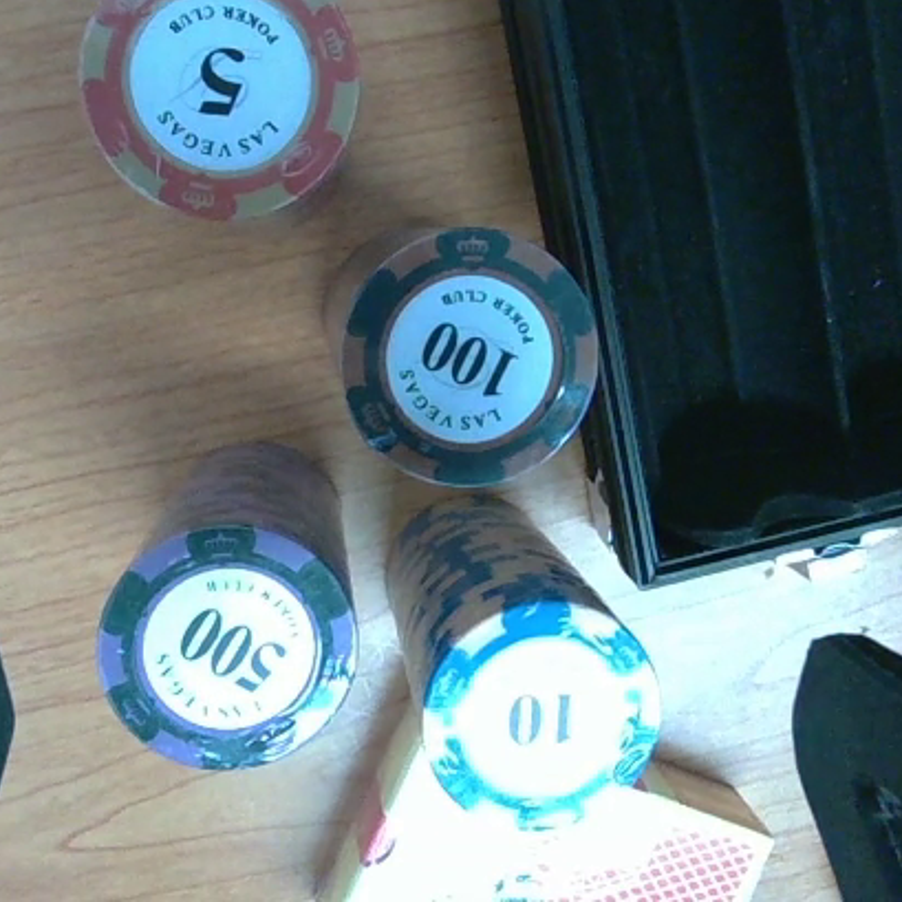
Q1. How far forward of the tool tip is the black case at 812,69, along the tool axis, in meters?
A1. 0.126

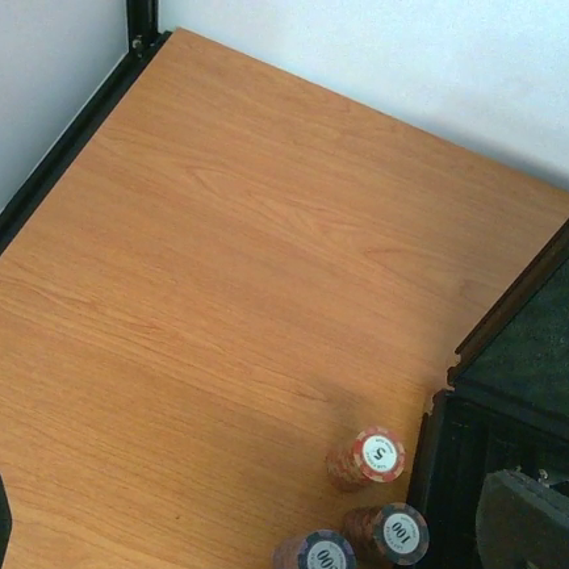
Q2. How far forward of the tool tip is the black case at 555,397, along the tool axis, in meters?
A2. 0.295

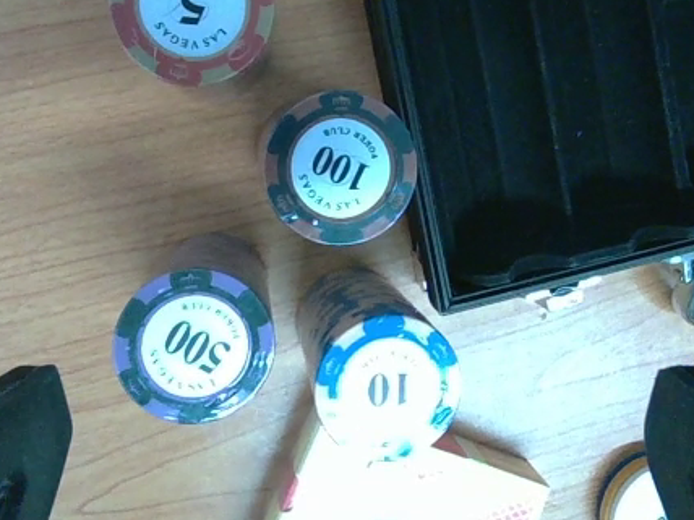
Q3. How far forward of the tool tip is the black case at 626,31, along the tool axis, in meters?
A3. 0.156

